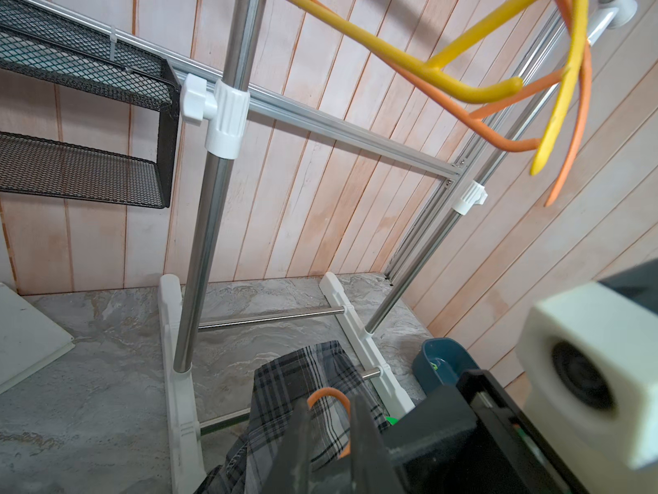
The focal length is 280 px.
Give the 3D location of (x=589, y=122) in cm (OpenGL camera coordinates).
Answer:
(54.8, 24.6, -58.3)

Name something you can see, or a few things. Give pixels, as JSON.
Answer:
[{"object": "orange hanger hook", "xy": [327, 391]}]

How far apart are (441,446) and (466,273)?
800 mm

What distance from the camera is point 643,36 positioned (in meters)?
0.524

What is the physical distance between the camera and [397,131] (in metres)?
0.618

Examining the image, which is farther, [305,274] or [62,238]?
[305,274]

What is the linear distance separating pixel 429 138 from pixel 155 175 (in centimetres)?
58.9

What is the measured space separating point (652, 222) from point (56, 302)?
1054 mm

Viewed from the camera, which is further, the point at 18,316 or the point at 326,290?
the point at 326,290

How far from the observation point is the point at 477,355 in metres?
0.758

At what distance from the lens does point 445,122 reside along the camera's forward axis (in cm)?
67.0

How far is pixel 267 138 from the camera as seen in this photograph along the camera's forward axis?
0.499m

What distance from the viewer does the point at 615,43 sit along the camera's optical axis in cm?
55.2

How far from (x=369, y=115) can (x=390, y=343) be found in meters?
0.489

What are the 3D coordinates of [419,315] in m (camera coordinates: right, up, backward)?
(0.295, -0.208, -0.891)

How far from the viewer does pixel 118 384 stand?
391 mm

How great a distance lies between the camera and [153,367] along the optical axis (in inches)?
16.78

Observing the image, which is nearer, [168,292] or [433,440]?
[433,440]
